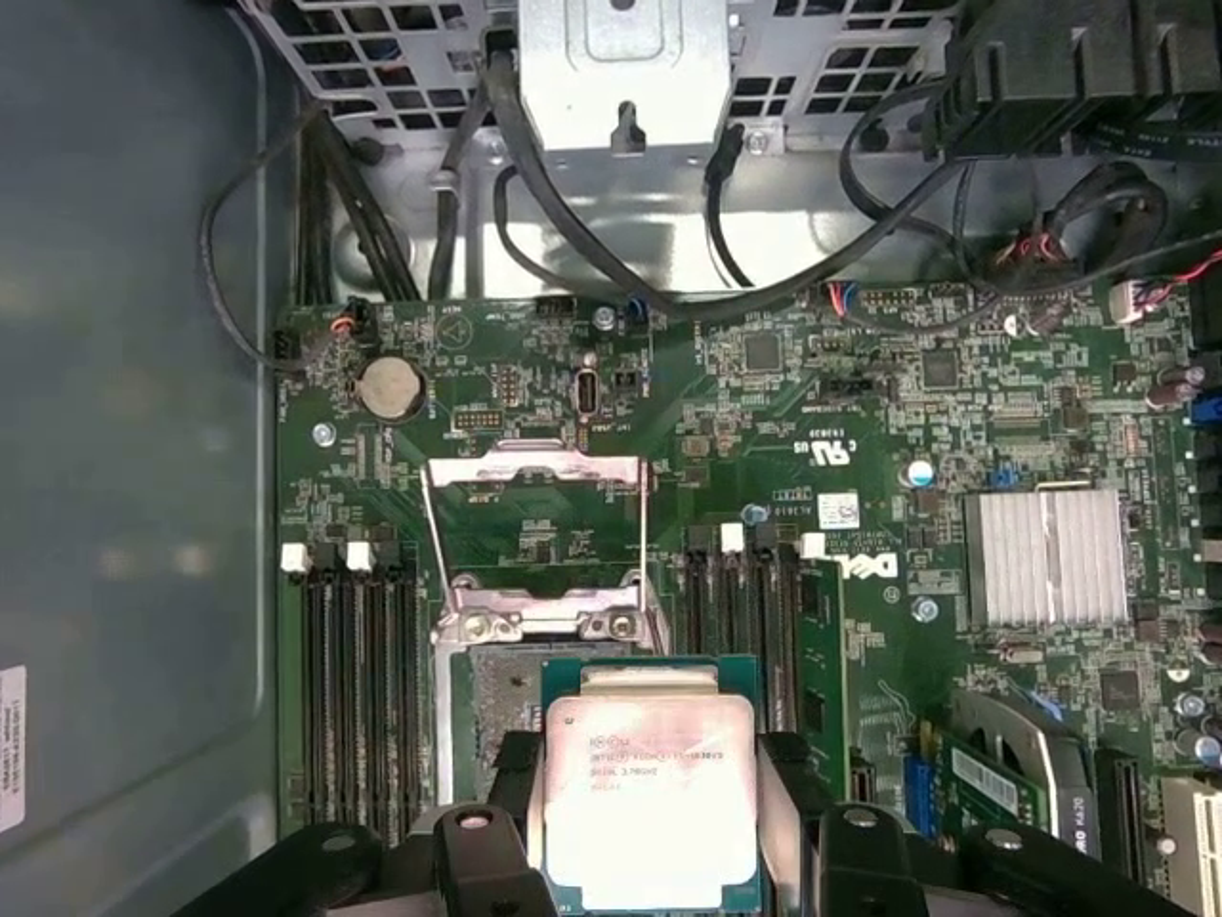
Q1. Does hugging the right side of the frame give less or more clearance from the finned heatsink than hugging the left side?
A1. less

Q2. Mirror this picture across its vertical midline: is the finned heatsink now right or left of centre?
A2. left

